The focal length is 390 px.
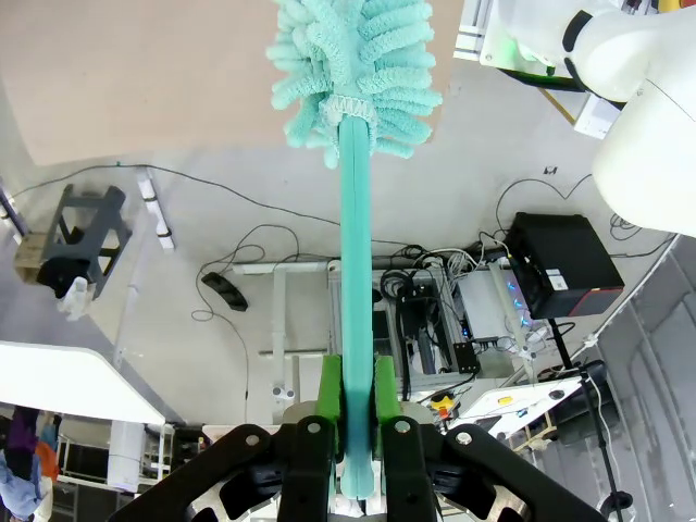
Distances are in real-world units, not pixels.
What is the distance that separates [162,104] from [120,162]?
1.279 metres

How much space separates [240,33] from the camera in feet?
1.226

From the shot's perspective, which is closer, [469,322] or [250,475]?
[250,475]

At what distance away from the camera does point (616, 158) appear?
29.6cm

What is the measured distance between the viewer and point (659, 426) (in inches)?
94.54

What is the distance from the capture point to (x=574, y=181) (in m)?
1.735

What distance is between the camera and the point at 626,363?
2871mm

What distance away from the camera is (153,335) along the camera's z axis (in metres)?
2.473

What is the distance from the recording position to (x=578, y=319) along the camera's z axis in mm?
2896

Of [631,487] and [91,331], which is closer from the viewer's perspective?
[91,331]

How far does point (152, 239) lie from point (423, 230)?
1.344 m

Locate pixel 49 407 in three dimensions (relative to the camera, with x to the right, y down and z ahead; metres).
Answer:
(-1.293, 0.594, 1.246)

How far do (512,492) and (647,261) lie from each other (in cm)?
316.6

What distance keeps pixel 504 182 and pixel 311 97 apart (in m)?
1.769

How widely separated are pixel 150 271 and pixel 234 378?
1437mm

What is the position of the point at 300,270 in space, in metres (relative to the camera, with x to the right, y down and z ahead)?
(-0.270, 0.013, 2.017)

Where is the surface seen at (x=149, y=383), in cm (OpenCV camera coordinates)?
(-182.9, 103.8, 312.0)

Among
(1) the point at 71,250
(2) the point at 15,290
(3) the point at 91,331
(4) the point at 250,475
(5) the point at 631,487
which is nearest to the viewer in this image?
(4) the point at 250,475

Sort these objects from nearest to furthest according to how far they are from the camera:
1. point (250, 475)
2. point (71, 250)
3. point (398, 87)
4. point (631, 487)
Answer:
point (250, 475), point (398, 87), point (71, 250), point (631, 487)

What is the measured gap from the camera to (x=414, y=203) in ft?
5.832

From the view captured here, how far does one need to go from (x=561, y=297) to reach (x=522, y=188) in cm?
54.8

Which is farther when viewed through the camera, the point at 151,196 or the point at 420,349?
the point at 420,349

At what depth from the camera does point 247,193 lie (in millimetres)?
1638
